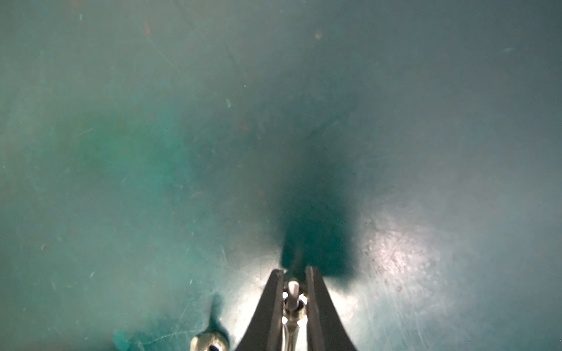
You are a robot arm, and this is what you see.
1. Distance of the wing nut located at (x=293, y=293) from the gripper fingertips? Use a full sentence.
The wing nut located at (x=293, y=293) is located 0.4 cm from the end effector's fingertips.
